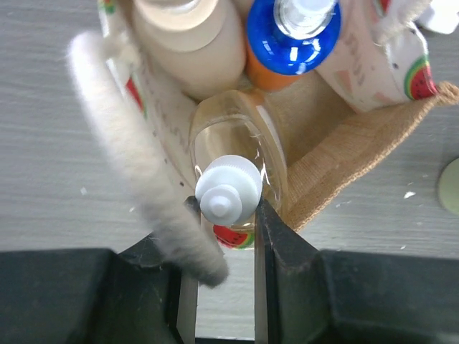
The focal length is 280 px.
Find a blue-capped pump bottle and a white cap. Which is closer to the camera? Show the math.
Blue-capped pump bottle: at (292, 34), depth ≈ 15.2 cm
White cap: at (230, 184), depth ≈ 12.8 cm
Depths: 12.8 < 15.2
Closer: white cap
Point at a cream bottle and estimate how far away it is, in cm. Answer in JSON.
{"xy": [193, 37], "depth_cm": 14.8}
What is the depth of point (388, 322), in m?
0.03
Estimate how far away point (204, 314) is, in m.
0.33
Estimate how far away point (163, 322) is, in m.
0.07
